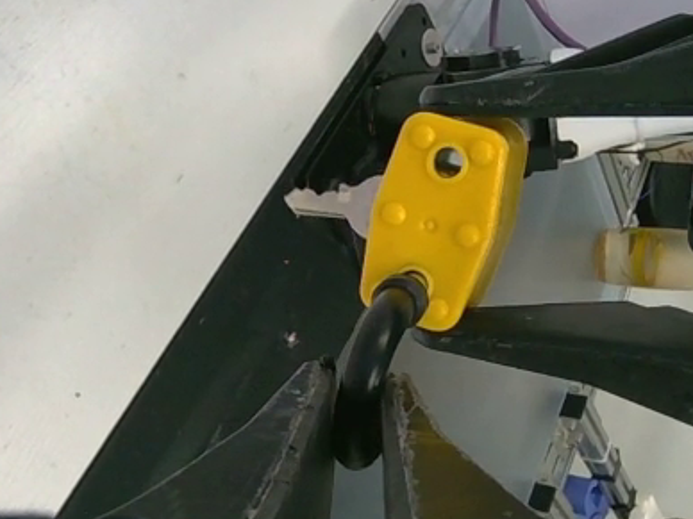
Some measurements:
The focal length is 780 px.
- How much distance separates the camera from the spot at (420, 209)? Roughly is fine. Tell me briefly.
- Depth: 16 centimeters.
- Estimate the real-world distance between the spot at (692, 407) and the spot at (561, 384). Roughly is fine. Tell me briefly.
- ~76 centimeters
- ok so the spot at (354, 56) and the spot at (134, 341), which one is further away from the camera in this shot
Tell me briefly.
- The spot at (354, 56).
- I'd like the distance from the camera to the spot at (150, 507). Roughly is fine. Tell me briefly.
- That's 8 centimeters.
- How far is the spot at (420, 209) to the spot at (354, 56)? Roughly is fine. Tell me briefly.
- Straight line: 42 centimeters.
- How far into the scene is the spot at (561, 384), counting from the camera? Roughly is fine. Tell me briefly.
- Estimated at 88 centimeters.
